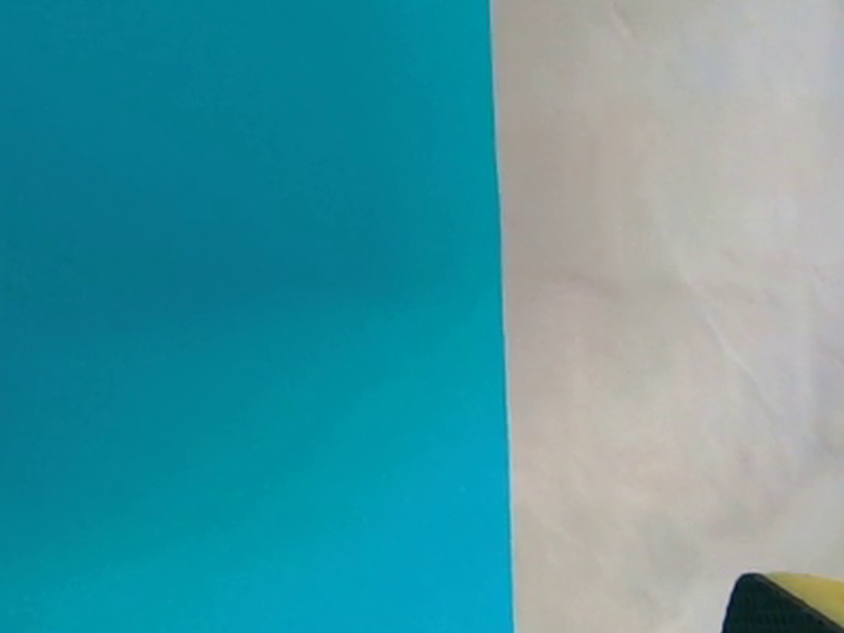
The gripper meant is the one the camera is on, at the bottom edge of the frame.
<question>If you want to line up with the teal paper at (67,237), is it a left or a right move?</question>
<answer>Left.</answer>
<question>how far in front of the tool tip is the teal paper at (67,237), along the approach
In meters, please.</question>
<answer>About 0.021 m.</answer>
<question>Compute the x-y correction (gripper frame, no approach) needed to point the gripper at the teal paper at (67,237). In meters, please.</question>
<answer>0.028 m left and 0.037 m up.</answer>
